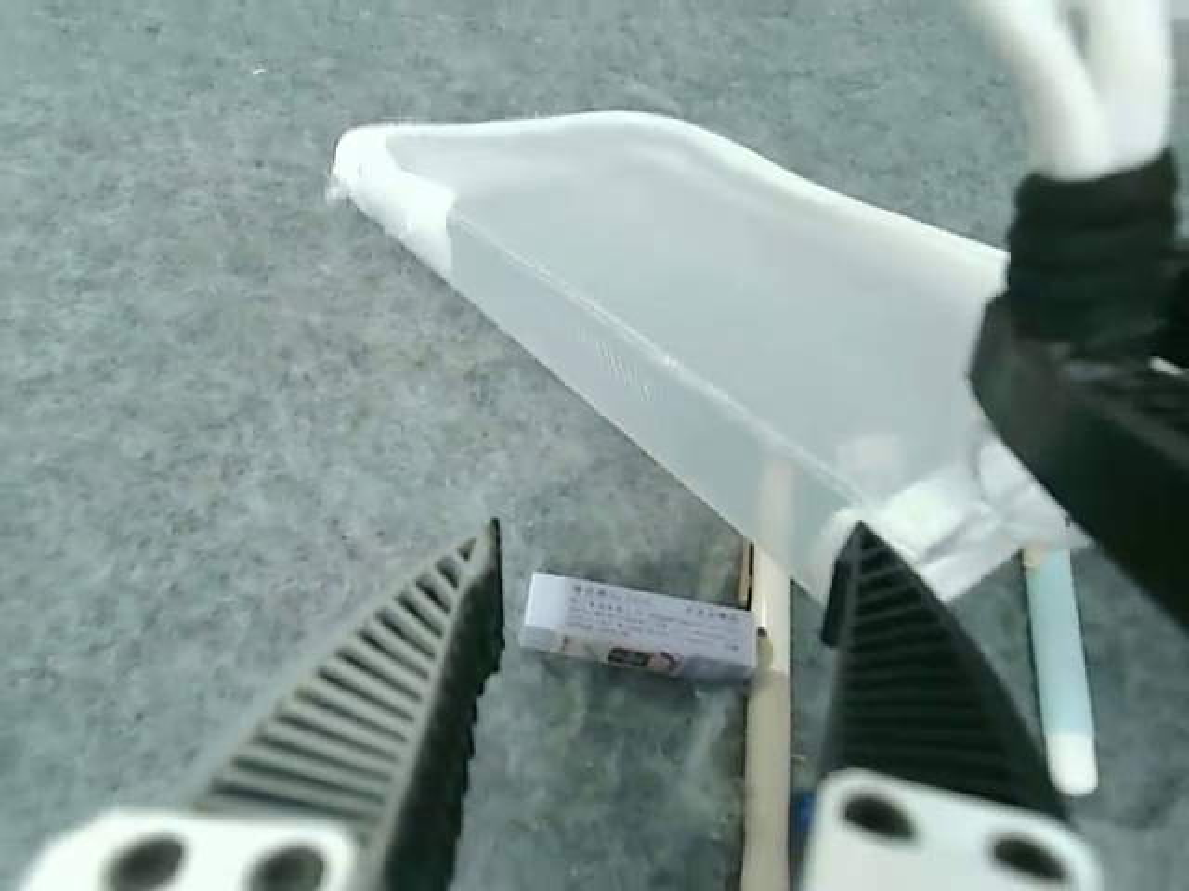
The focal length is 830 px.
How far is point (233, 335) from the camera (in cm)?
24.4
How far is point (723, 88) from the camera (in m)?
0.321
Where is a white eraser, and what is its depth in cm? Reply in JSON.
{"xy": [638, 628], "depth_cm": 20.4}
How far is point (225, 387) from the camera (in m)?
0.235
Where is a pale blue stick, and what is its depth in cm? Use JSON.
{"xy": [1058, 650], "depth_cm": 22.1}
